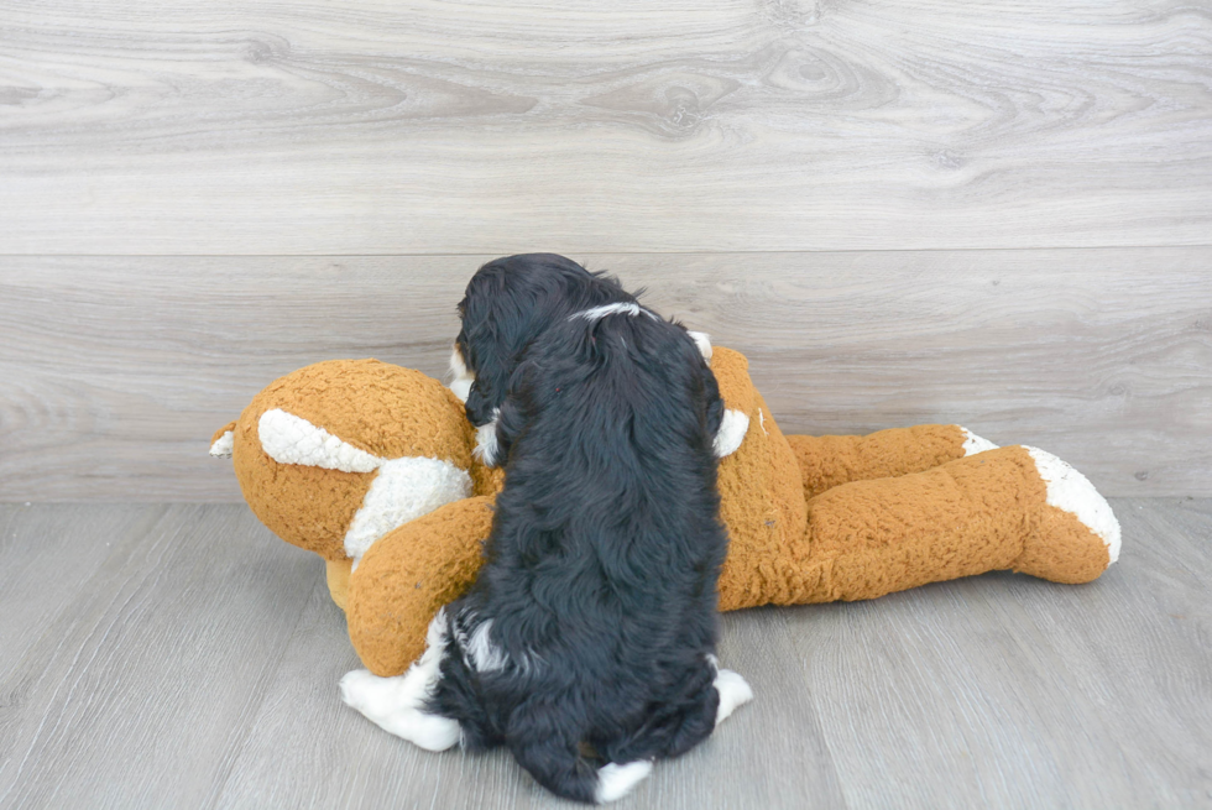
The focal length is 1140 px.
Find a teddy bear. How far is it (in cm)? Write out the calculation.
Location: (774, 502)
Opposite edges: (212, 453), (1114, 521)
Size in the image = sqrt((1114 - 212)^2 + (521 - 453)^2) = 905 px
True size ≈ 63.2 cm
Distance from the camera = focal length * true size / size in the image = 1140 * 63.2 / 905 = 79.6 cm
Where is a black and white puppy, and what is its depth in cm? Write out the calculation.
Location: (586, 568)
Opposite edges: (534, 775), (649, 312)
Size in the image = sqrt((649 - 534)^2 + (775 - 312)^2) = 477 px
True size ≈ 28.3 cm
Distance from the camera = focal length * true size / size in the image = 1140 * 28.3 / 477 = 67.6 cm
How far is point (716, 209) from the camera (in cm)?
91.7
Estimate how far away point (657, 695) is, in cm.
66.5
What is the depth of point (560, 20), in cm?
87.8
